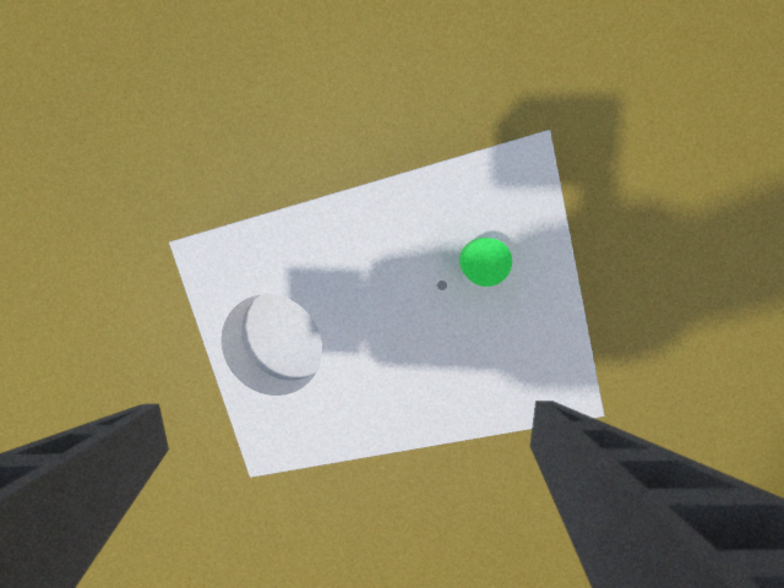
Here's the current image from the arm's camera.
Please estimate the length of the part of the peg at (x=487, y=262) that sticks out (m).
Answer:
0.016 meters
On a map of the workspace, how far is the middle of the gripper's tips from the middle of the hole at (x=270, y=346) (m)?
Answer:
0.054 meters
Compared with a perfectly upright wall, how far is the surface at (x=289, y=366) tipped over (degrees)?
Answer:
90 deg
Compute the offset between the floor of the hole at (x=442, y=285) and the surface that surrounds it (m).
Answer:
0.003 meters
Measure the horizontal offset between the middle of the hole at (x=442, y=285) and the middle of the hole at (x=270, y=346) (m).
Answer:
0.085 meters
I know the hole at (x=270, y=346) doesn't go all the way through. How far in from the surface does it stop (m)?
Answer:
0.018 meters
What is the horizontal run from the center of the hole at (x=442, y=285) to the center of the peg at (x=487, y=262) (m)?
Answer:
0.020 meters
